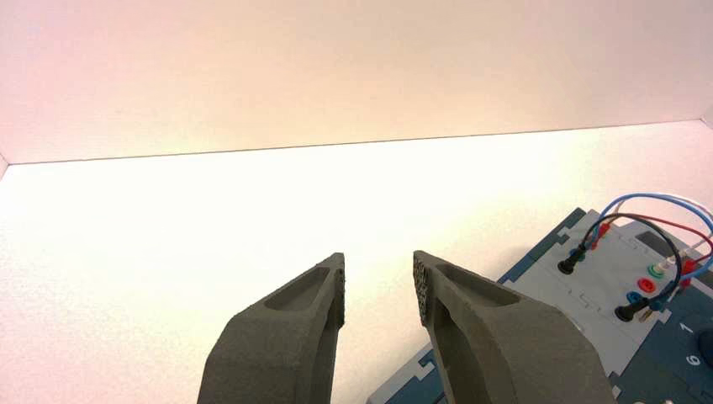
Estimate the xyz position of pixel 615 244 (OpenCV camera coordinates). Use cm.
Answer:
(25.5, 3.9, 35.4)

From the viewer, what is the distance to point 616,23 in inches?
18.79

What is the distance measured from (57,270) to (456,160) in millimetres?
516

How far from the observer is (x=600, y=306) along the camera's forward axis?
31.1 cm

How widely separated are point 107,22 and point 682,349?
602mm

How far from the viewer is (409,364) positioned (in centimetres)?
26.9

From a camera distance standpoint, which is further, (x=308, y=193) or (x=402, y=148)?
(x=402, y=148)

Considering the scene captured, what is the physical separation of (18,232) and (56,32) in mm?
227

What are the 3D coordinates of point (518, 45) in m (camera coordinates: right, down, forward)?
(0.214, -0.209, 0.476)

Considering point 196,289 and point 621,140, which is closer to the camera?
point 196,289

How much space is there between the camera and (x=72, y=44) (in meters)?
0.374

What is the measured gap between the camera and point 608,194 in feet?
1.715

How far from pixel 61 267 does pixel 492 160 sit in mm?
565

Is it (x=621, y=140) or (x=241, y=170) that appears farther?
(x=621, y=140)

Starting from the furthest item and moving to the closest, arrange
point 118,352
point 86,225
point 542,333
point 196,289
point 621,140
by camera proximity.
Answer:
point 621,140 > point 86,225 > point 196,289 > point 118,352 > point 542,333

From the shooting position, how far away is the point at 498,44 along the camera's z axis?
0.468m

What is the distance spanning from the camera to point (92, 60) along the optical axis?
1.279ft

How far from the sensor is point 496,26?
44.9cm

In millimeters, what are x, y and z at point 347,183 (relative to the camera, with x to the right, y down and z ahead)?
(-11, -30, 498)

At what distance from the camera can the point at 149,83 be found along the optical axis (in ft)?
1.379

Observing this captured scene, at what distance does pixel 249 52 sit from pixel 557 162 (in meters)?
0.472

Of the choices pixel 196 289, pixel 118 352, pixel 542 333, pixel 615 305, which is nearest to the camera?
pixel 542 333

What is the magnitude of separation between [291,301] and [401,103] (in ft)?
1.501
